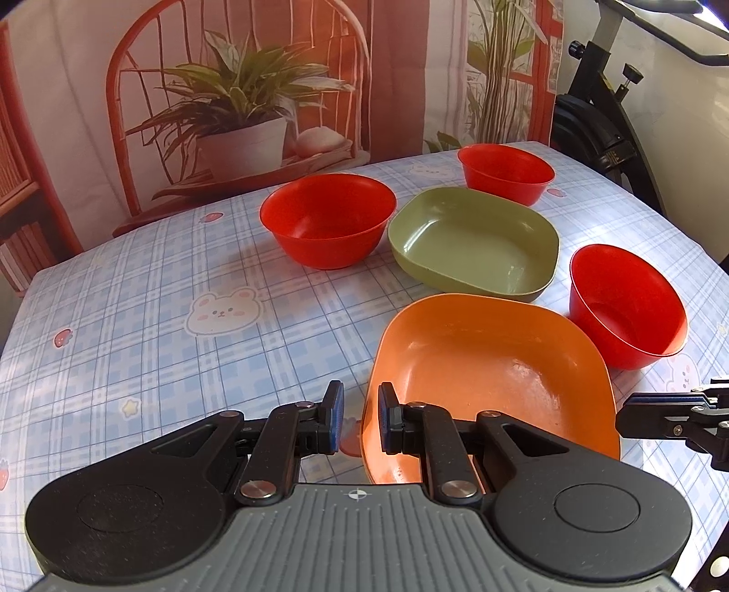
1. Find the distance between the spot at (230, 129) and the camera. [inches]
roughly 17.0 inches
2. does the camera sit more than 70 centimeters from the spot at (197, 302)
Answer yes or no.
no
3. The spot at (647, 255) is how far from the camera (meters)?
roughly 0.300 meters
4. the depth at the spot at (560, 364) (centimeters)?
roughly 18.5 centimeters
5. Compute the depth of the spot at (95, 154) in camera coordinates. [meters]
roughly 0.352 meters
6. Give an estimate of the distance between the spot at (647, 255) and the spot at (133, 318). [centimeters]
roughly 56.8 centimeters
